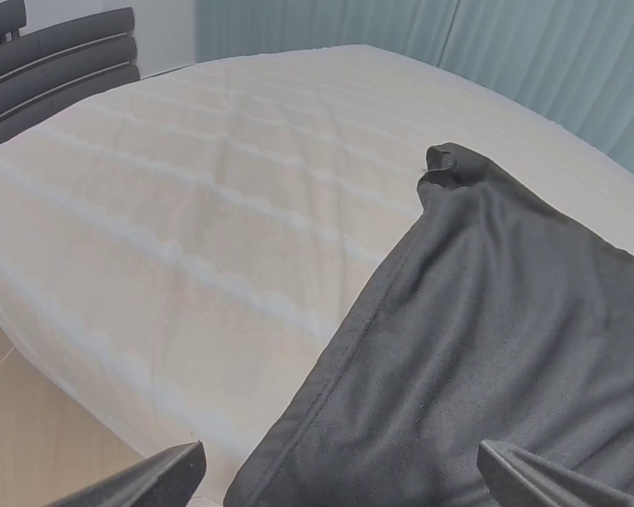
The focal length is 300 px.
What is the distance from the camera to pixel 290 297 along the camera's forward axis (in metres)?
0.18

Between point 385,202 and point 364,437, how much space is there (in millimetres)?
203

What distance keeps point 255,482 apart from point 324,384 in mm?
59

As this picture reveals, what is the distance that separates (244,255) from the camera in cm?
20.1

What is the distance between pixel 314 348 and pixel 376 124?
1.164ft

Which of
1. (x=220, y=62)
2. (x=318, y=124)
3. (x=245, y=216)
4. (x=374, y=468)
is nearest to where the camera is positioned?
(x=374, y=468)

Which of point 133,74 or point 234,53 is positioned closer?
point 133,74

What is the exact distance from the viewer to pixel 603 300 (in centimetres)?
21.6

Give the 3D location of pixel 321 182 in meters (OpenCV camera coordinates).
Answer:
(0.004, -0.065, 0.274)

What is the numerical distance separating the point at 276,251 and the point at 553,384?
211 mm

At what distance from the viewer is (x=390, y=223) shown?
0.812 ft

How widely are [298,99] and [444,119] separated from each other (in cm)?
26.5

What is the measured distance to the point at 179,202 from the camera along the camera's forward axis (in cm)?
23.0

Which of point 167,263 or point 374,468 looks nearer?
point 374,468

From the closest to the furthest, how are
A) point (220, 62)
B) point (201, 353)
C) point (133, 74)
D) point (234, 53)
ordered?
point (201, 353), point (220, 62), point (133, 74), point (234, 53)

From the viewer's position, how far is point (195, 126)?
0.33 m

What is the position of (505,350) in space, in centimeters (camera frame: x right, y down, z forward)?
(12.2, 6.0, 16.2)

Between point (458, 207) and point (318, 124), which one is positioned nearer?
point (458, 207)

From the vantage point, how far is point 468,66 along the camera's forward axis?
1283 millimetres

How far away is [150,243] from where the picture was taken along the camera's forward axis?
19.8cm

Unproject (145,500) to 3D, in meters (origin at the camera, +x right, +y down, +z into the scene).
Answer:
(-0.045, 0.059, 0.053)

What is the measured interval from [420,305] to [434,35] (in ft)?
5.42

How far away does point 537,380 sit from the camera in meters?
0.15
